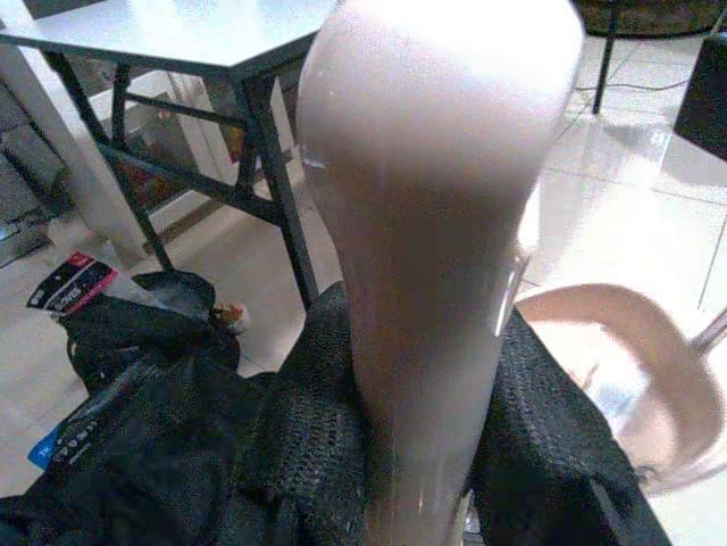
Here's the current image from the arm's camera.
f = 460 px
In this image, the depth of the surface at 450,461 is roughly 6.6cm.
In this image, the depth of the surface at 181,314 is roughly 90.6cm.
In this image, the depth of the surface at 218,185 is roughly 75.6cm.
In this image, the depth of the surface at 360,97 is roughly 6.5cm.
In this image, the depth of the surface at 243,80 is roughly 48.9cm.
